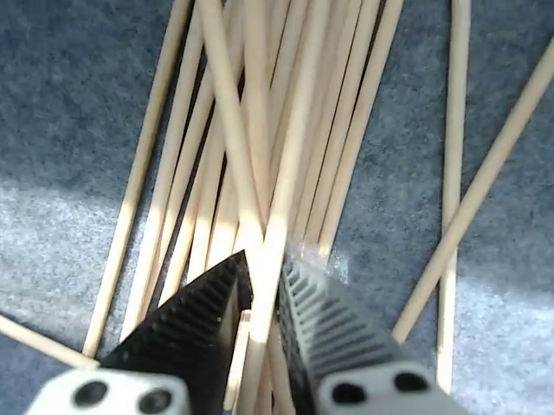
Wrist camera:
Calculate the distance from point 537,280 to point 153,352.
(A) 3 cm
(B) 7 cm
(C) 15 cm
(D) 33 cm

C

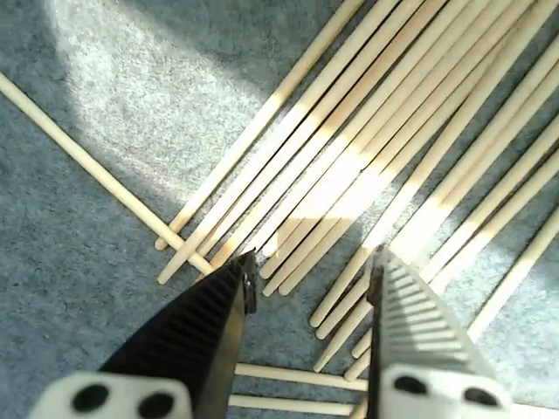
Calculate the distance from point 459,265 to point 73,328.
(A) 20 cm
(B) 11 cm

A

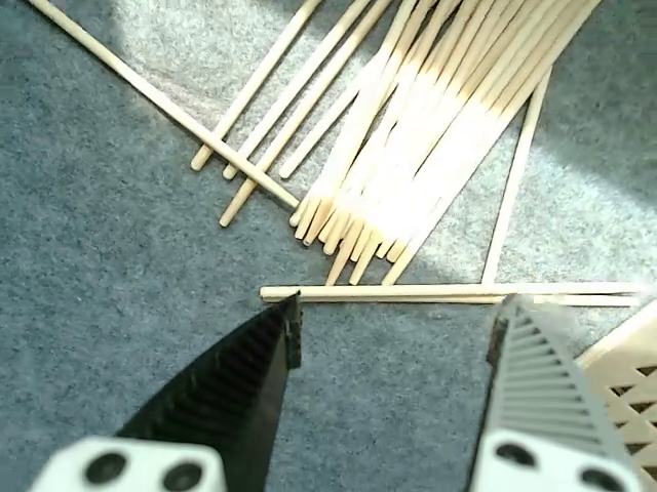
Calculate the distance from point 89,468 to the single chopstick at 440,292.
(A) 12 cm
(B) 19 cm

B

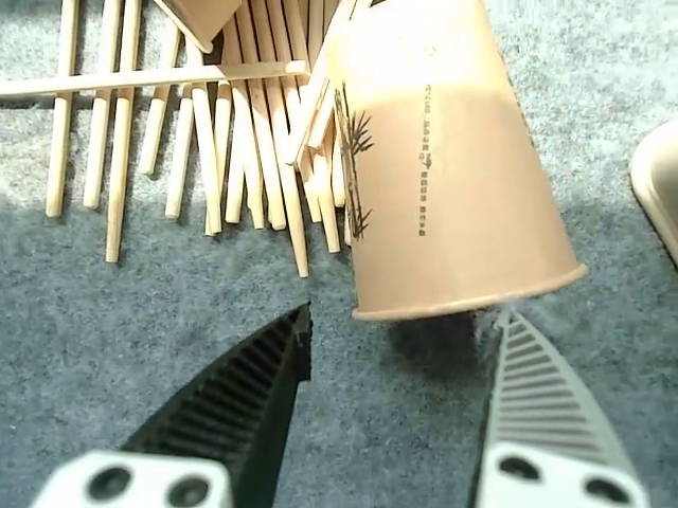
Calculate the distance from the carpet at 96,349 to point 265,292.
(A) 4 cm
(B) 9 cm

B

